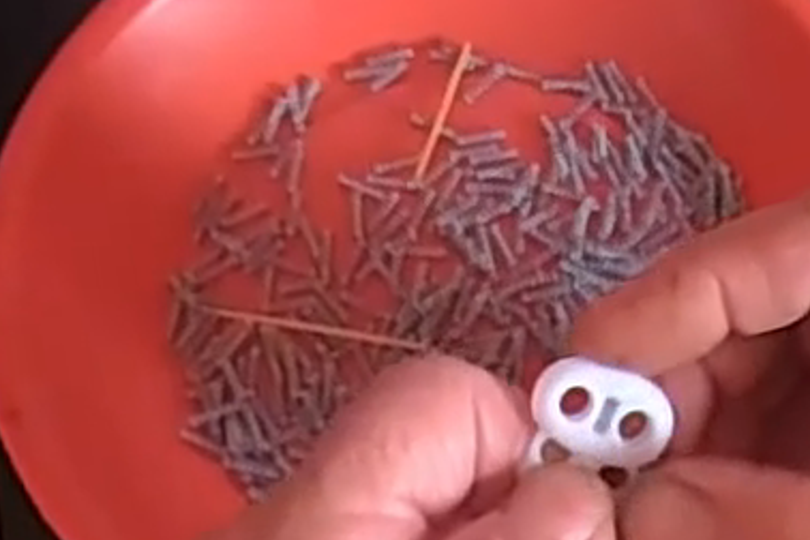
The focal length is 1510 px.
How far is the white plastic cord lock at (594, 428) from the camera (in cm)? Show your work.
Opposite edges: (529, 396), (671, 442)
Physical size ~ 2.4 cm
Size in the image = sqrt((671 - 529)**2 + (442 - 396)**2) = 149 px
Depth = focal length * physical size / size in the image = 1510 * 2.4 / 149 = 24.3 cm
